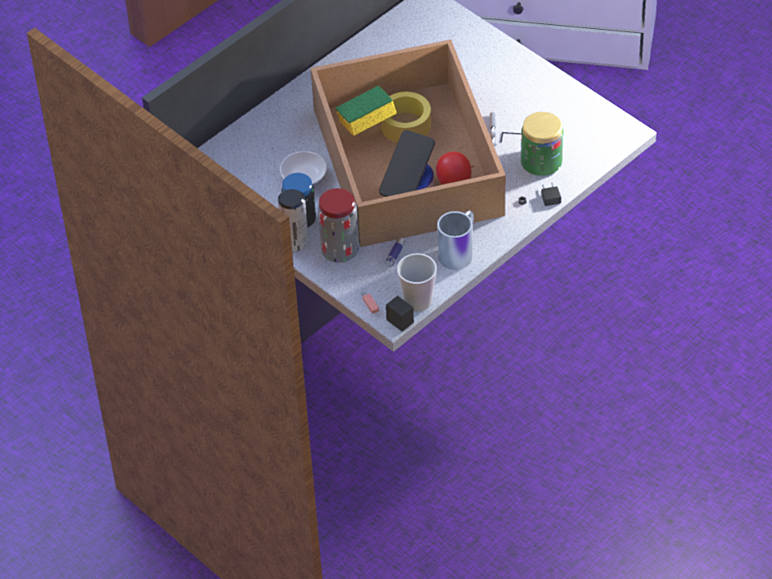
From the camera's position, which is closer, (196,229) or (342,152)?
(196,229)

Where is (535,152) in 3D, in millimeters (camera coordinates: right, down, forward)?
(301, -276, 5007)

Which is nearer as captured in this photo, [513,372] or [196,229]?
[196,229]

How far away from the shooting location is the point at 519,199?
501.7 cm

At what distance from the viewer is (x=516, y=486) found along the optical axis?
5627 millimetres

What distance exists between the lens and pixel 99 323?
5.144m

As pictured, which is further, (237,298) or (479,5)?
(479,5)

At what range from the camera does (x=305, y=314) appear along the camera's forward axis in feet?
19.207

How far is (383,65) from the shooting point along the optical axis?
5150 millimetres

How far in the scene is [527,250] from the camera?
6082 mm

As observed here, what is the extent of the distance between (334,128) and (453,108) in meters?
0.315

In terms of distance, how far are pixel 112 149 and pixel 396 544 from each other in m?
1.363

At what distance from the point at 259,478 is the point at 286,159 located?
653 mm

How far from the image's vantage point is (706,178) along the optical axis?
6.216m

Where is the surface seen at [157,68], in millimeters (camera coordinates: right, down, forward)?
(-600, -579, 6530)

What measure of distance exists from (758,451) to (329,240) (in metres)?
1.326

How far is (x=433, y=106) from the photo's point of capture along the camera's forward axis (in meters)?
5.197
